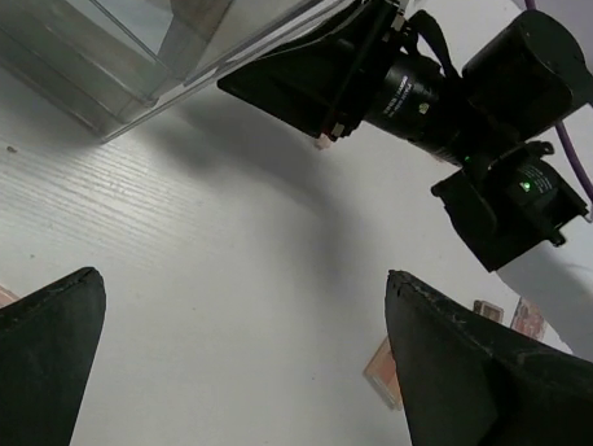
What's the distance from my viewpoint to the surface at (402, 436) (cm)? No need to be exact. 59 centimeters
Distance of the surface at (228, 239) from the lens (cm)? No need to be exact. 47 centimeters
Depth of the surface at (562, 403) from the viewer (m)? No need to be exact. 0.06 meters
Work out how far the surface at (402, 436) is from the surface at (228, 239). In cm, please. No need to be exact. 32 centimeters
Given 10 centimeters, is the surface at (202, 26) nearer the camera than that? no
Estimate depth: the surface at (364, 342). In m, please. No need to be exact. 0.56 meters
